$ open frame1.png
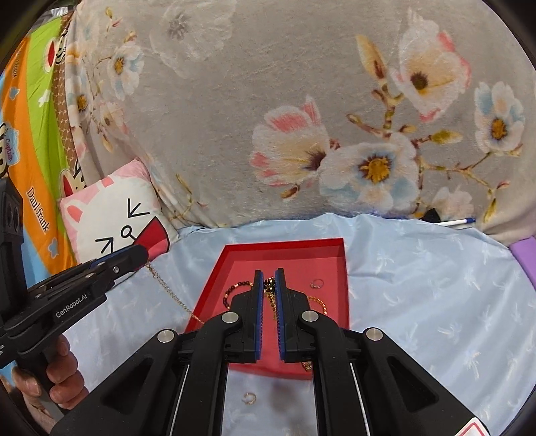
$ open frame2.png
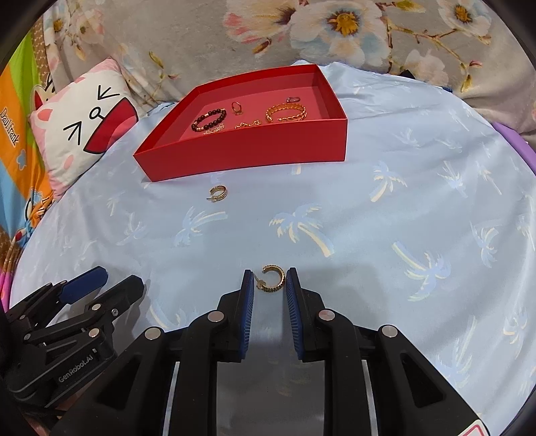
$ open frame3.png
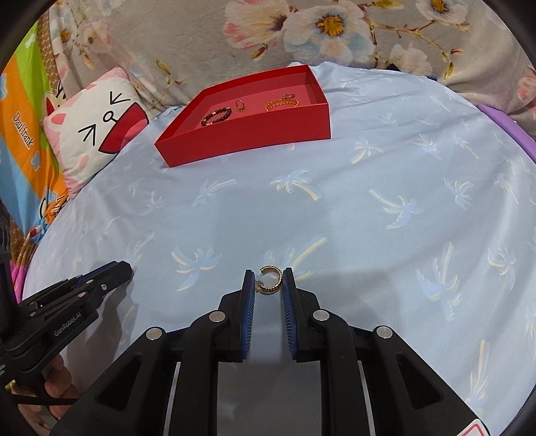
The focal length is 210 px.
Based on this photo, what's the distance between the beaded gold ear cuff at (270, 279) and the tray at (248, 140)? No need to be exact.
Going straight from the beaded gold ear cuff at (270, 279) to the tray at (248, 140) covers 7 inches.
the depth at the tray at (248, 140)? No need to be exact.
Measured from the camera, the tray at (248, 140) is 10 inches away.
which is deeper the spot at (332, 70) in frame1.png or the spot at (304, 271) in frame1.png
Comparing the spot at (332, 70) in frame1.png with the spot at (304, 271) in frame1.png, the object at greater depth is the spot at (304, 271) in frame1.png.
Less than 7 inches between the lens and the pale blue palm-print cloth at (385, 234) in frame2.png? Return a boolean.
True
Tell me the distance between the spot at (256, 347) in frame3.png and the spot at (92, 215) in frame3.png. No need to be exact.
The actual distance between the spot at (256, 347) in frame3.png and the spot at (92, 215) in frame3.png is close to 14 inches.
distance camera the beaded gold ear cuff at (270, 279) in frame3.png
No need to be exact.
The distance from the camera to the beaded gold ear cuff at (270, 279) in frame3.png is 5 inches.
